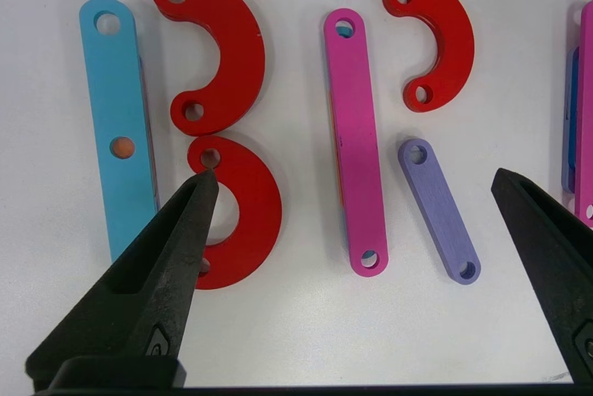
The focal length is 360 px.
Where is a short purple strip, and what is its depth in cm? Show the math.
Location: (437, 209)
Edge pixels: (409, 139), (470, 284)
Size in the image = sqrt((470 - 409)^2 + (284 - 139)^2) = 157 px
Physical size ≈ 8.8 cm
Depth = focal length * physical size / size in the image = 360 * 8.8 / 157 = 20.2 cm
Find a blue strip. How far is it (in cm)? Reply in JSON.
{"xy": [116, 137], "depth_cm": 14.9}
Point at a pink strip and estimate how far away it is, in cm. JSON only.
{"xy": [356, 137], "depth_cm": 17.7}
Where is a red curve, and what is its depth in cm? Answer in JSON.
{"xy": [449, 49], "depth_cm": 18.6}
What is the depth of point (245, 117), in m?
0.172
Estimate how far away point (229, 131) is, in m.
0.170
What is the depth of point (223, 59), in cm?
16.0
